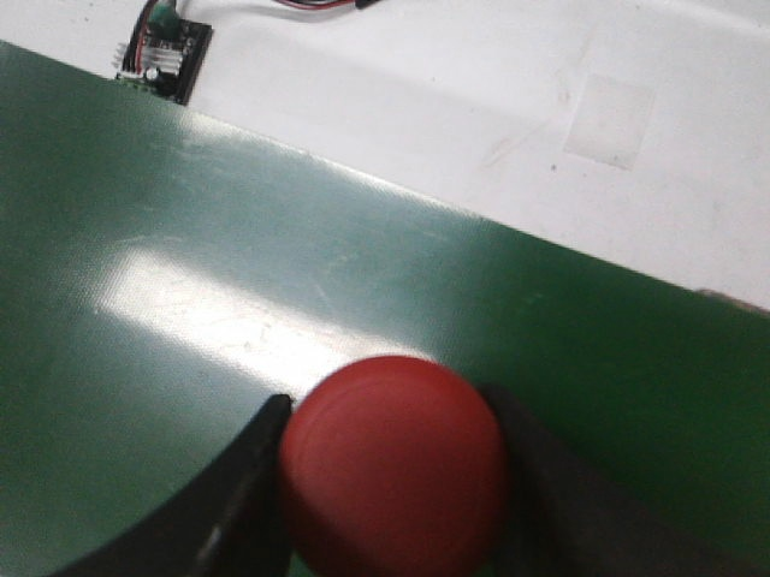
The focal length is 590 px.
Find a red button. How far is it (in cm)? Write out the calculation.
Pixel: (394, 477)
Opposite edges: (280, 467), (505, 467)
Apparent size = 505 - 280 = 225 px
Physical size ≈ 3.4 cm
Depth = focal length * physical size / apparent size = 590 * 3.4 / 225 = 8.9 cm
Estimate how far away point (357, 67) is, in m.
0.28
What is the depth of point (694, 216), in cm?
24.8
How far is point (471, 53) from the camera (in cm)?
27.5
